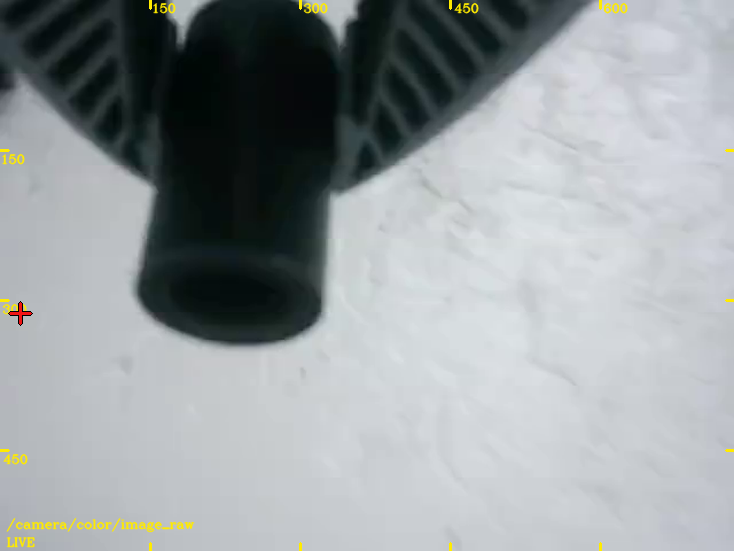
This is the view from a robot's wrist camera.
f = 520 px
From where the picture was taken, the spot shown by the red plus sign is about 28.0 cm away.
